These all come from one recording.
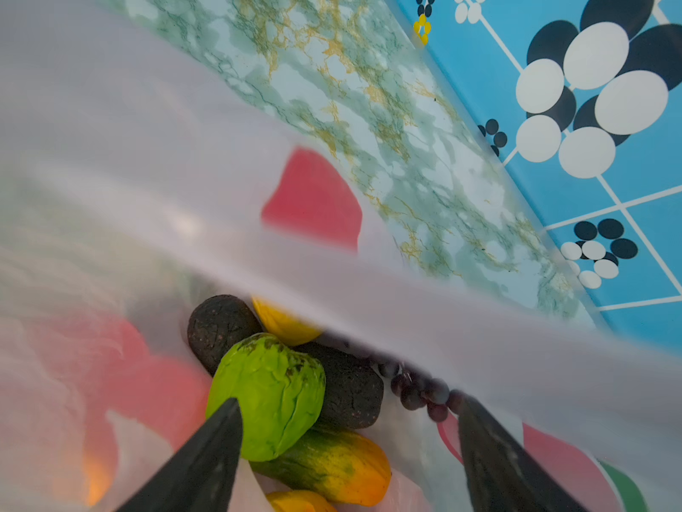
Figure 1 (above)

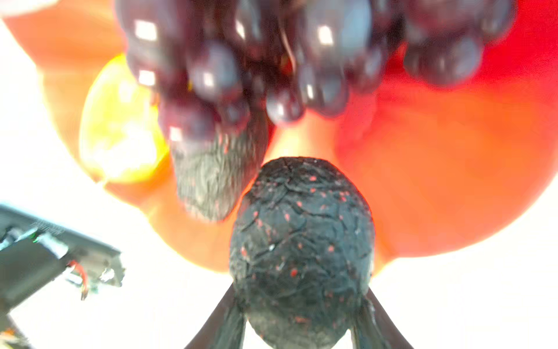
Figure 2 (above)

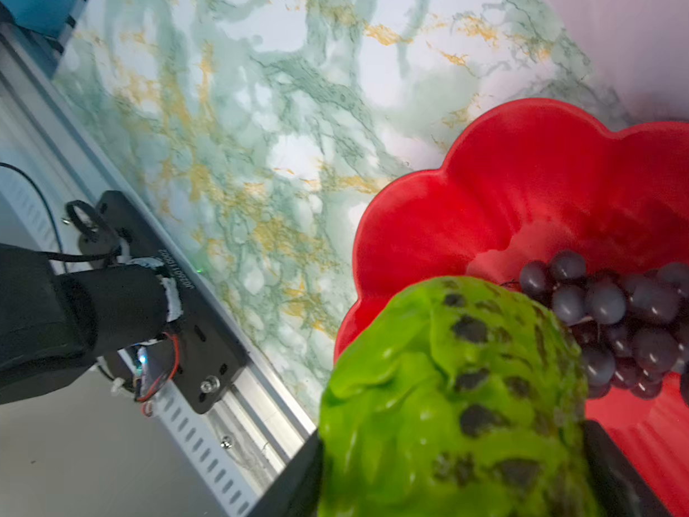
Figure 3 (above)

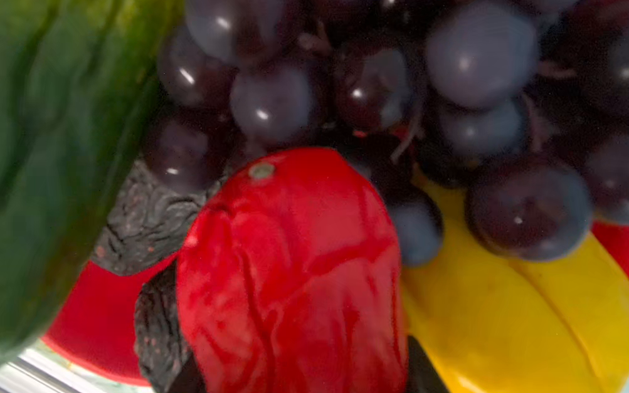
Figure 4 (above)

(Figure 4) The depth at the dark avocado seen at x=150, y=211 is 4.8 inches.
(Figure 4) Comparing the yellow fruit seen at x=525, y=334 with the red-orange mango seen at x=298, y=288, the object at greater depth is the yellow fruit.
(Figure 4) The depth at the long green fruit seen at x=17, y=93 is 2.6 inches.
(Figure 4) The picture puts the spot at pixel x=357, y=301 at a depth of 2.9 inches.
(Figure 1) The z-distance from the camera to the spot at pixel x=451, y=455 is 10.9 inches.
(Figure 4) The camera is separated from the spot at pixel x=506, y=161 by 3.3 inches.
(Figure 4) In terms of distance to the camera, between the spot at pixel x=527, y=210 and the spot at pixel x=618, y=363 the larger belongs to the spot at pixel x=618, y=363.
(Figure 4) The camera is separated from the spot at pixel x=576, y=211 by 3.1 inches.
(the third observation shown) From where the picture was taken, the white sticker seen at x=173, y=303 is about 14.0 inches away.
